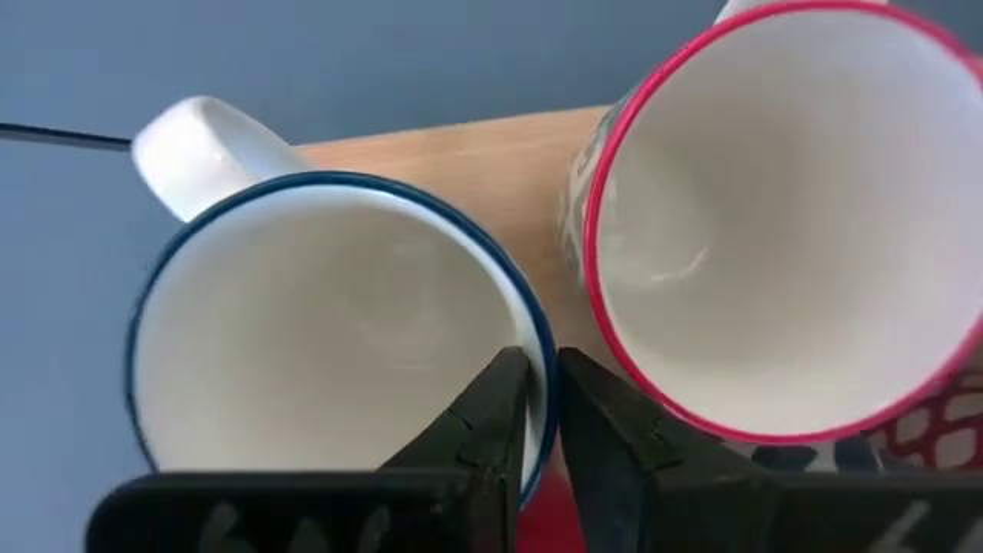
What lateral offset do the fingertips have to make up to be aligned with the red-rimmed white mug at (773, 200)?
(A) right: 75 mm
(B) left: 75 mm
(A) right: 75 mm

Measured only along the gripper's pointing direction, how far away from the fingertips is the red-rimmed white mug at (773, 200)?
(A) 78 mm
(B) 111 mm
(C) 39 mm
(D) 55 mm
(D) 55 mm

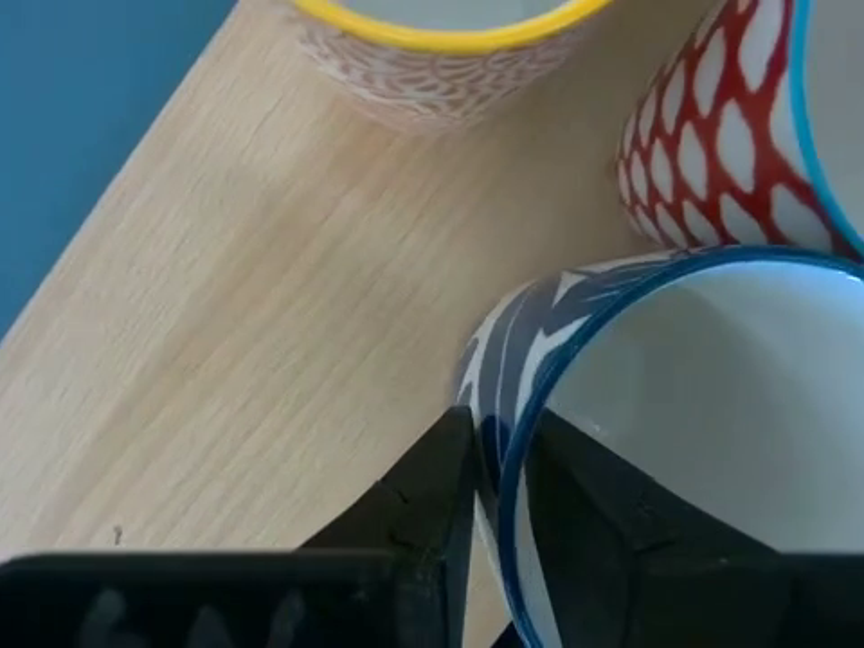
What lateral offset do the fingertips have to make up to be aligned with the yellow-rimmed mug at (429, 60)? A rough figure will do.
Left: 13 mm.

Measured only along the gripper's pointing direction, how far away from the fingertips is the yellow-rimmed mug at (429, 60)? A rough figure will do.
8 mm.

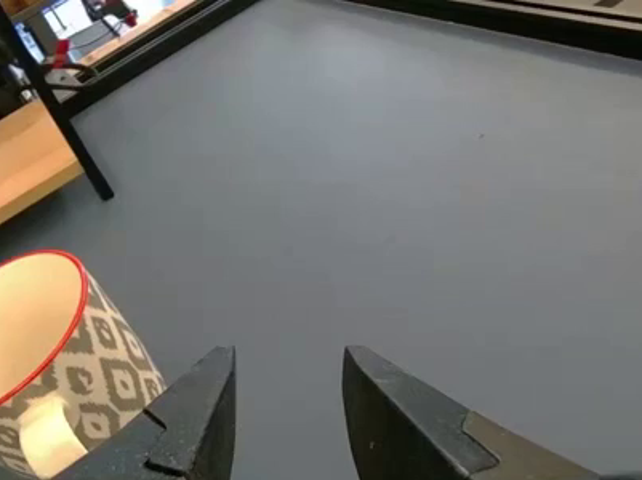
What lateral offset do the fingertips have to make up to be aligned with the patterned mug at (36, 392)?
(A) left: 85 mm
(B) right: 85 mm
(A) left: 85 mm

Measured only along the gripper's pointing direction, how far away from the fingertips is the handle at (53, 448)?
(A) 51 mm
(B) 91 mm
(A) 51 mm

